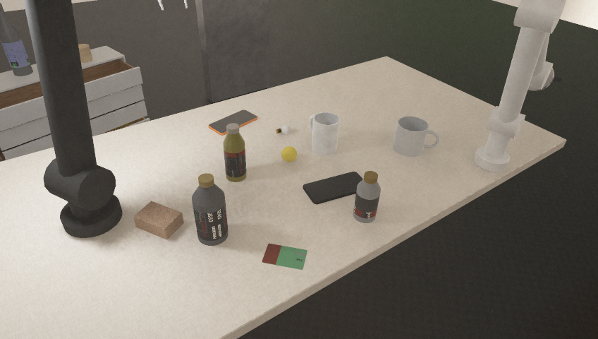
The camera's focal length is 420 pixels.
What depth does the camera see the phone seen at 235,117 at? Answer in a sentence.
In camera coordinates, the phone seen at 235,117 has a depth of 51.2 inches.

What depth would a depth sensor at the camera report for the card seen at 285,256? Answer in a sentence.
From where the picture was taken, the card seen at 285,256 is about 34.1 inches away.

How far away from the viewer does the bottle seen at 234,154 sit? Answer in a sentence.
Measured from the camera, the bottle seen at 234,154 is 39.6 inches away.

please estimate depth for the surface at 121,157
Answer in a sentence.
From the lens, the surface at 121,157 is about 44.3 inches away.

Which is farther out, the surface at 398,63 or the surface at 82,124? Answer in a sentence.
Of the surface at 398,63 and the surface at 82,124, the more distant from the viewpoint is the surface at 398,63.

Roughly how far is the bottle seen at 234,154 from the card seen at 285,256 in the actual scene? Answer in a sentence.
Measured in 3D, the distance from the bottle seen at 234,154 to the card seen at 285,256 is 11.4 inches.

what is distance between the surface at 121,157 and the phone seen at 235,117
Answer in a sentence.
The 3D distance between the surface at 121,157 and the phone seen at 235,117 comes to 14.1 inches.

